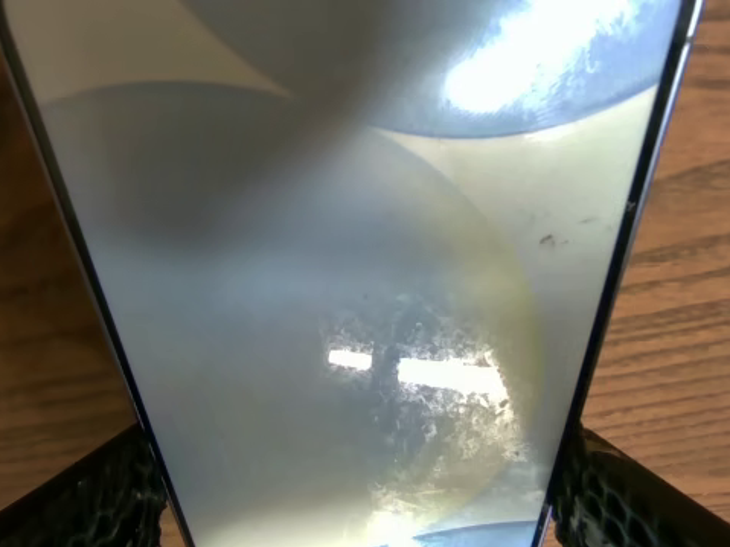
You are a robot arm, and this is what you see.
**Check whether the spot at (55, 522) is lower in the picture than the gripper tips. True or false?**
True

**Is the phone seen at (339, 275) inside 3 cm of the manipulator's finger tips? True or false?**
False

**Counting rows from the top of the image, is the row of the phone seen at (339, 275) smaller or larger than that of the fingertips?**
Smaller

